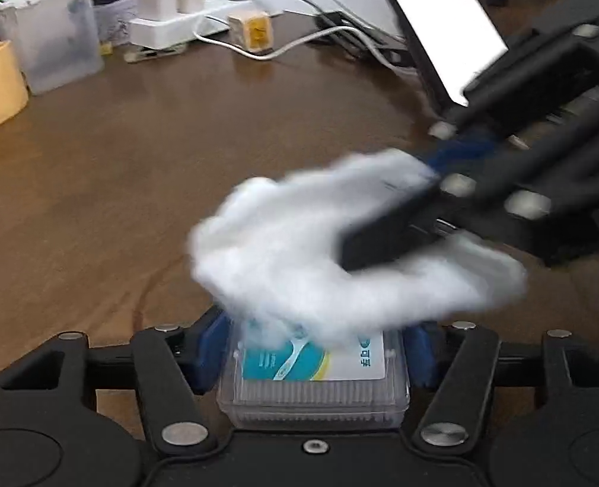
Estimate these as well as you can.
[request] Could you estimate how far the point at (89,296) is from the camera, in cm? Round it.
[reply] approx. 19 centimeters
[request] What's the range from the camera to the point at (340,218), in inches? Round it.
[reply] approx. 5 inches
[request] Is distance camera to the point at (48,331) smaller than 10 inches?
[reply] yes
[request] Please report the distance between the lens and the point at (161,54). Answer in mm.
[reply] approx. 457 millimeters
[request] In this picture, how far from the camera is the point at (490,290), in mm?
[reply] approx. 117 millimeters
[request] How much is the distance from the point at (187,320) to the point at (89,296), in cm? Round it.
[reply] approx. 5 centimeters
